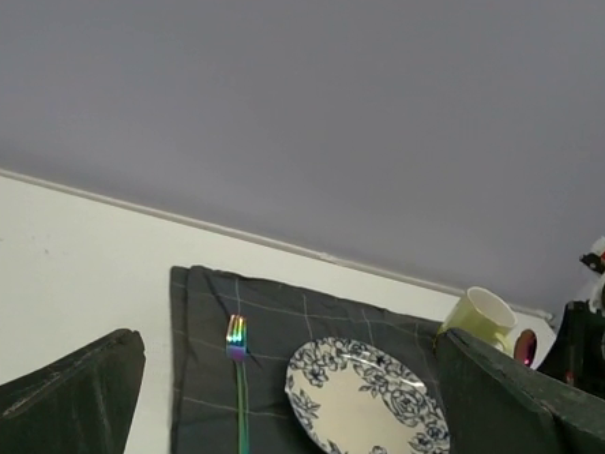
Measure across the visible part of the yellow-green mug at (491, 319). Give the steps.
Physical span ≈ 8.7 cm
Edges: (453, 309), (514, 326)
Apparent span = √((514 − 453)² + (326 − 309)²) = 63 px
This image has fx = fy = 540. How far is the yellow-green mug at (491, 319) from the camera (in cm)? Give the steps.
Distance from the camera = focal length × physical span ÷ apparent span = 540 × 8.7 ÷ 63 = 74.6 cm
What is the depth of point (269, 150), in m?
0.780
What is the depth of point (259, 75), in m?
0.709
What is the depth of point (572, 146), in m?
0.865
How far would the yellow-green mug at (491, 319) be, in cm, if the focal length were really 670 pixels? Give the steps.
Distance from the camera = focal length × physical span ÷ apparent span = 670 × 8.7 ÷ 63 = 92.5 cm
